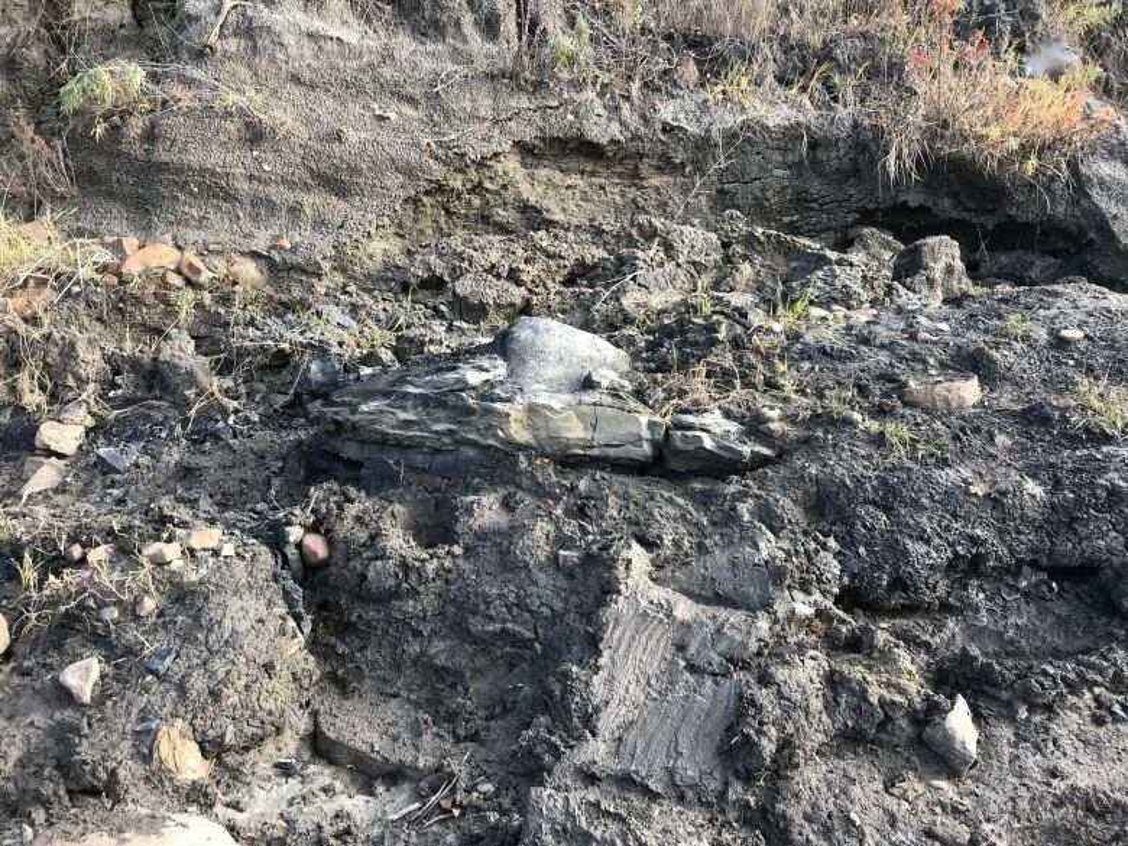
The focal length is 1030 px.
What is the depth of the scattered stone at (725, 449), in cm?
271.1
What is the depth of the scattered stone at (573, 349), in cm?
295.7
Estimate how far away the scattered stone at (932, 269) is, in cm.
372.7
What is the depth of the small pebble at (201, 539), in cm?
252.9
